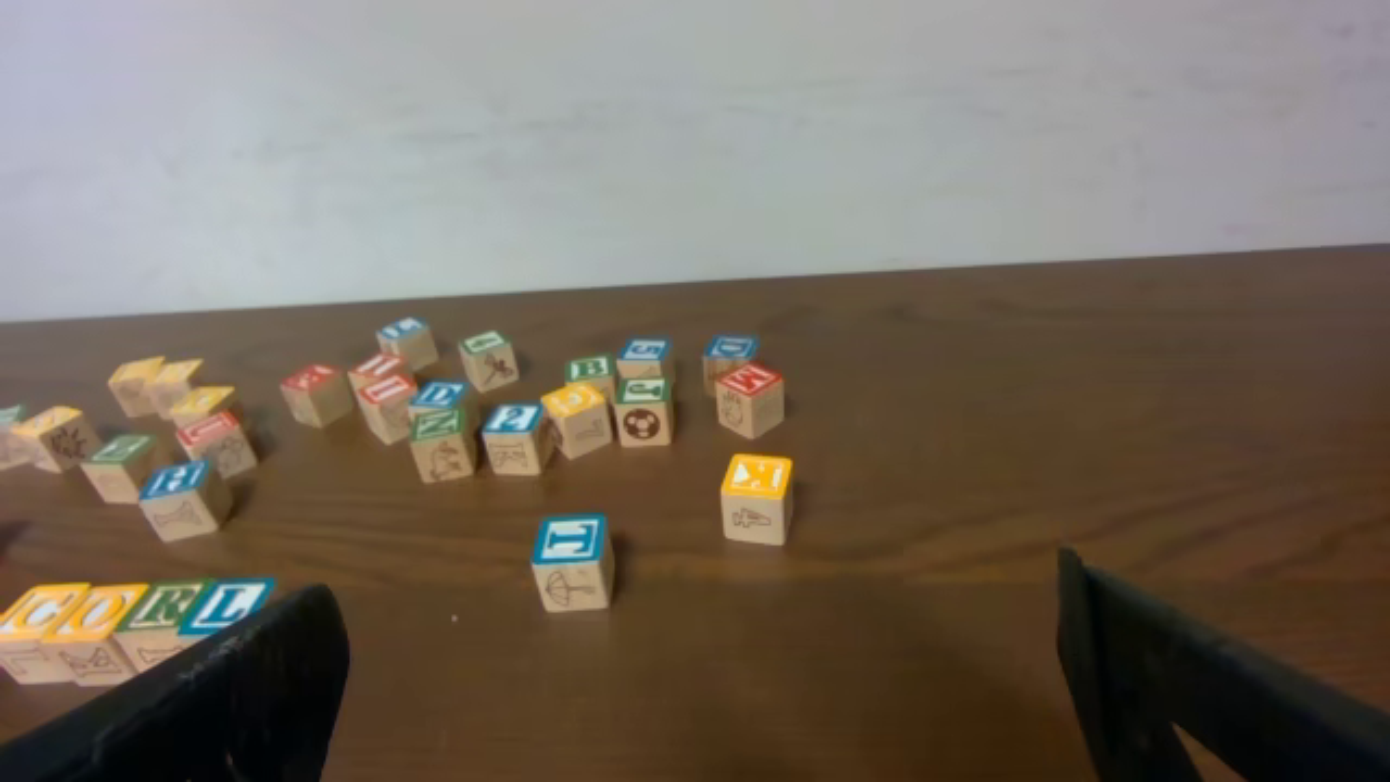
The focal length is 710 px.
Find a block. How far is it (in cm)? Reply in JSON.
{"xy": [572, 557], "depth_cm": 30.2}
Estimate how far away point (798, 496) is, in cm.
36.7
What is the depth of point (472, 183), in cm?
59.4
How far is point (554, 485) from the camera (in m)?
0.39
